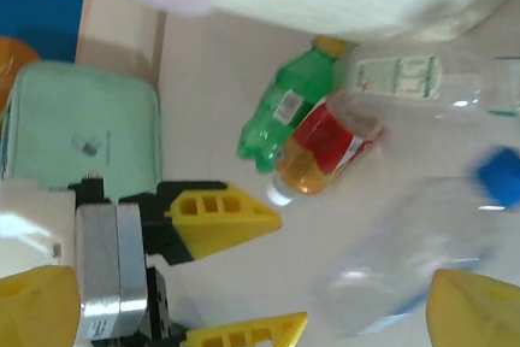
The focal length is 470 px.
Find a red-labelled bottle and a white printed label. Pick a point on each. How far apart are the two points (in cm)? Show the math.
Red-labelled bottle: at (336, 133), depth ~ 39.4 cm
White printed label: at (408, 77), depth ~ 34.0 cm
Gap across the image ~ 5.9 cm
Depth gap = 39.4 - 34.0 = 5.4 cm
Straight-line distance = sqrt(gap across the image**2 + depth gap**2) = sqrt(5.9**2 + 5.4**2) = 8.0 cm
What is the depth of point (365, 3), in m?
0.302
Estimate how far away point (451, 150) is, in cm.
36.9
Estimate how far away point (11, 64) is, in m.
0.752
